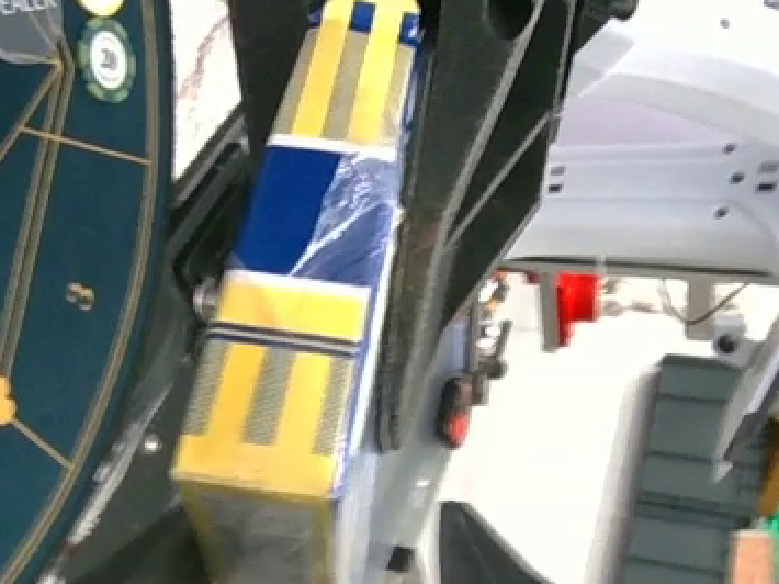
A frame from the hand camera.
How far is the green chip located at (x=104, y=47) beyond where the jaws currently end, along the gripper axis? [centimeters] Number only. 32.3
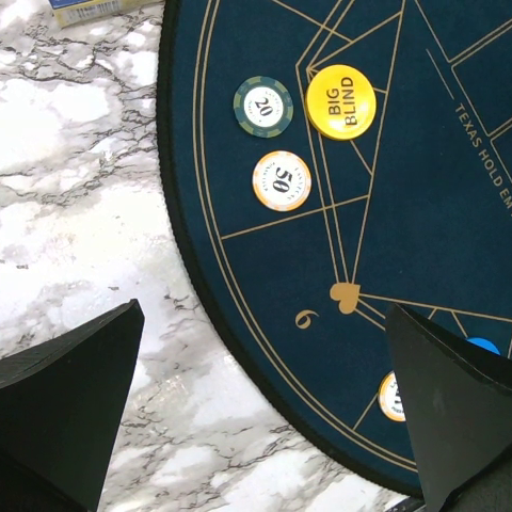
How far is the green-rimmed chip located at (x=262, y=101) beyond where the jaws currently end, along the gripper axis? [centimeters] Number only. 17.6
